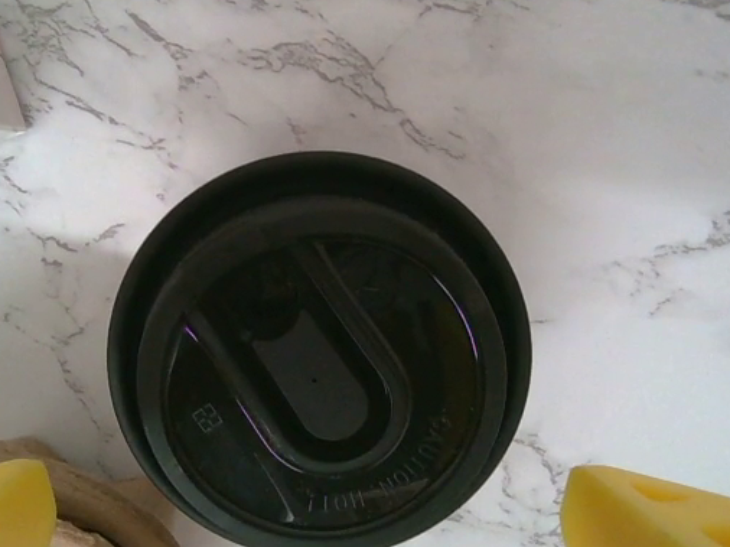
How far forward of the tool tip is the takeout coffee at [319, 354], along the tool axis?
Estimated 2.0cm.
